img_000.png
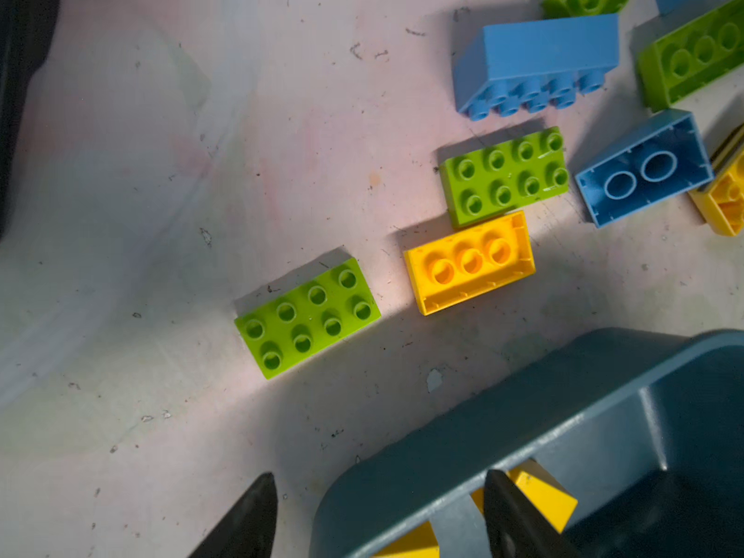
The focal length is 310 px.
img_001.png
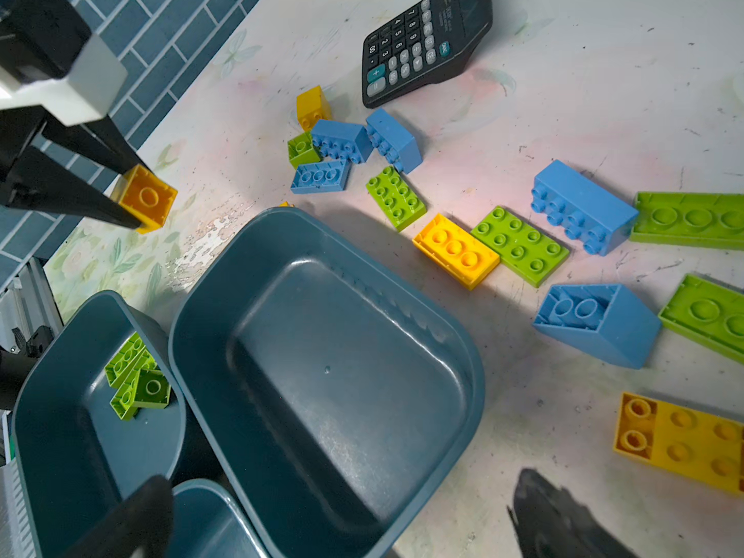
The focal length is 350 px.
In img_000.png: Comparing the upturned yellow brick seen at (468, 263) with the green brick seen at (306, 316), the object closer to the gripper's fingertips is the green brick.
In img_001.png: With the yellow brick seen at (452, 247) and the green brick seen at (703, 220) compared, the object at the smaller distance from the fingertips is the yellow brick.
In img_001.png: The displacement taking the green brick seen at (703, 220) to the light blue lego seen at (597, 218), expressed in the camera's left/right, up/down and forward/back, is 6.4 centimetres to the left, 0.2 centimetres up and 0.5 centimetres forward.
